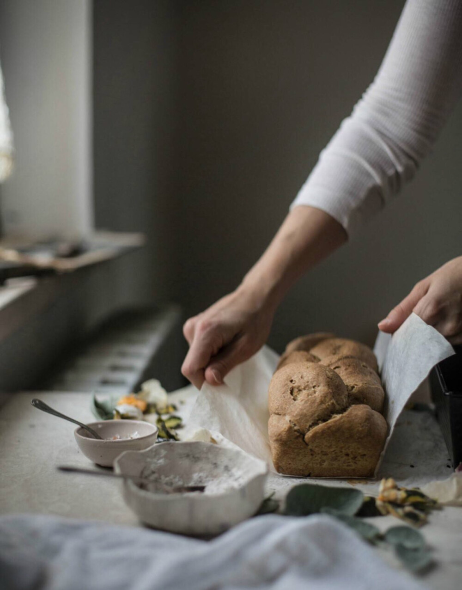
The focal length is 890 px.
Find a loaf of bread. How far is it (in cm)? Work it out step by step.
Pixel: (325, 409)
Endpoints: (325, 333), (328, 476)
Size in pixels = √((328 - 325)² + (476 - 333)²) = 143 px
Actual size ≈ 13.9 cm
Distance from the camera = focal length · actual size / size in pixels = 890 · 13.9 / 143 = 86.5 cm
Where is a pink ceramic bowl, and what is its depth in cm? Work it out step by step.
Pixel: (113, 444)
Endpoints: (78, 446), (158, 431)
Size in pixels = √((158 - 78)² + (446 - 431)²) = 81 px
Actual size ≈ 7.9 cm
Distance from the camera = focal length · actual size / size in pixels = 890 · 7.9 / 81 = 86.8 cm
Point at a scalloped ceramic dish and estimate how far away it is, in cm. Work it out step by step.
Pixel: (193, 470)
Endpoints: (124, 482), (264, 489)
Size in pixels = √((264 - 124)² + (489 - 482)²) = 140 px
Actual size ≈ 11.9 cm
Distance from the camera = focal length · actual size / size in pixels = 890 · 11.9 / 140 = 75.7 cm
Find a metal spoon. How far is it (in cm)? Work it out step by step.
Pixel: (134, 479)
Endpoints: (57, 467), (203, 491)
Size in pixels = √((203 - 57)² + (491 - 467)²) = 148 px
Actual size ≈ 12.4 cm
Distance from the camera = focal length · actual size / size in pixels = 890 · 12.4 / 148 = 74.6 cm
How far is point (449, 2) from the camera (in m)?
1.03
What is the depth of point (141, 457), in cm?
78.6
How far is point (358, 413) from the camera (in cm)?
84.9
